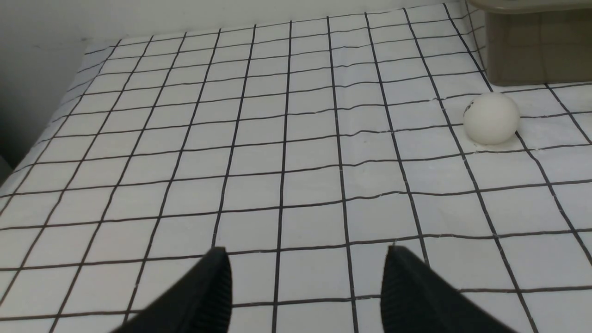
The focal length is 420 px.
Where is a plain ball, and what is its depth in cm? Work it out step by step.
Position in the image: (492, 114)
Endpoints: (491, 92), (491, 144)
Size in the image = 144 - 92 = 52 px
Physical size ≈ 3.9 cm
Depth = focal length * physical size / size in the image = 420 * 3.9 / 52 = 31.5 cm
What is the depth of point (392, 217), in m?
0.292
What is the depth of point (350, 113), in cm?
38.6
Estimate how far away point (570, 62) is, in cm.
35.6
